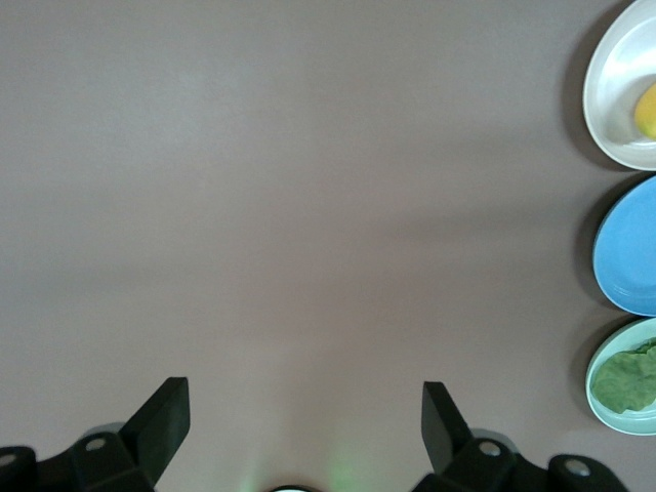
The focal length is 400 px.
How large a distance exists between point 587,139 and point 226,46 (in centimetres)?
44.6

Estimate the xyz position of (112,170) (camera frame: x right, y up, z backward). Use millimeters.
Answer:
(-278, 101, -501)

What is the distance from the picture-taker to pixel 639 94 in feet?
1.51

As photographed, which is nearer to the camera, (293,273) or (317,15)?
(317,15)

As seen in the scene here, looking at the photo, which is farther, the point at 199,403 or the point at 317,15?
the point at 199,403

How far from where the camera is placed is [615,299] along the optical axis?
0.52m

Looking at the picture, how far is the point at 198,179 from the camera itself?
0.50 metres

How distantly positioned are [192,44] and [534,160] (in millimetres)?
432

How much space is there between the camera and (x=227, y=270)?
54.1 cm

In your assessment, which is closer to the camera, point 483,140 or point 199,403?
point 483,140

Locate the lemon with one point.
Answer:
(646, 112)

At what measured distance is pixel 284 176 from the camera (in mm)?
500

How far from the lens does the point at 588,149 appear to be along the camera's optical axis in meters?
0.48

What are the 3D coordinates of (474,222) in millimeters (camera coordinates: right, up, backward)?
(185, 36, -515)

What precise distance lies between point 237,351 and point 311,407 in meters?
0.15

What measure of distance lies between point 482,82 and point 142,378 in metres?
0.62

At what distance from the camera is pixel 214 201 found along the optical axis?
511 millimetres

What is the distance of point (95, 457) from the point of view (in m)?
0.10
